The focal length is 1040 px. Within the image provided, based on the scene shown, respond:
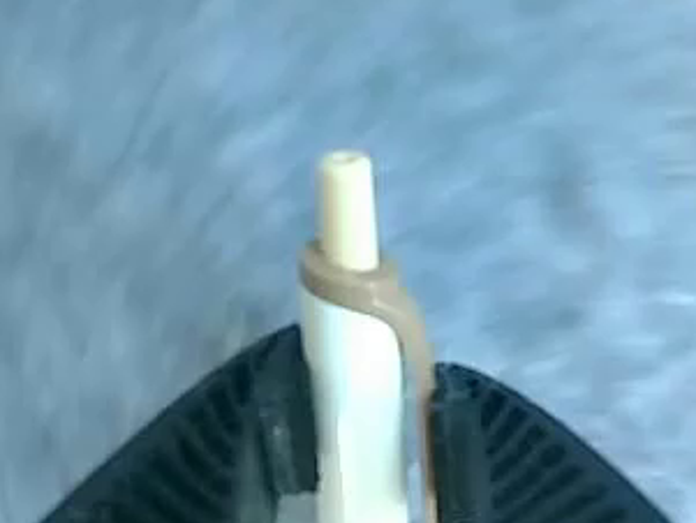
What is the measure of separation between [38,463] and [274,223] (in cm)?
5.0

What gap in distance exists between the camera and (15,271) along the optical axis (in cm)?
14.8

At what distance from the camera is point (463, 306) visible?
0.14m

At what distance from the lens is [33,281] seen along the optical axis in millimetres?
148

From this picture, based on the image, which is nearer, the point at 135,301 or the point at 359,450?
the point at 359,450

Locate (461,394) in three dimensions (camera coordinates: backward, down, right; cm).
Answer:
(-12.0, 1.5, 1.3)

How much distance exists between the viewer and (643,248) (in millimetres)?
140

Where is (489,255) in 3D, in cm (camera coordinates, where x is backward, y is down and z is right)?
(-14.2, -0.1, 1.9)

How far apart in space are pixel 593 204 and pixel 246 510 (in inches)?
2.48

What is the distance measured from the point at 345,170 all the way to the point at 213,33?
3.4cm

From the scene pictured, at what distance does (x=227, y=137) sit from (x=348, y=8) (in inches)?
0.93

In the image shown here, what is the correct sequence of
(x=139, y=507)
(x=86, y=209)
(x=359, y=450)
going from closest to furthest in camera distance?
(x=139, y=507), (x=359, y=450), (x=86, y=209)

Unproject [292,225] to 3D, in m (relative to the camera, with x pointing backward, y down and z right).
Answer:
(-0.142, -0.005, -0.008)

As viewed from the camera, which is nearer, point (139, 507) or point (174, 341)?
point (139, 507)

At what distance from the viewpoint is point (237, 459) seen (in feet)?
0.36

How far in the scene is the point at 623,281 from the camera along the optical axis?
0.465 feet

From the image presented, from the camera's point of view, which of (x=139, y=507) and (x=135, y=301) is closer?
(x=139, y=507)

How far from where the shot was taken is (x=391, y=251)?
143 mm

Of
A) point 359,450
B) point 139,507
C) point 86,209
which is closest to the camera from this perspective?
point 139,507

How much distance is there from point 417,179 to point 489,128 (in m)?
0.01

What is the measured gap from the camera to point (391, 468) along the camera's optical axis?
125mm

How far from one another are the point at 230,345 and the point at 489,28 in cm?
5.7

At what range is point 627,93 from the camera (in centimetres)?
13.3
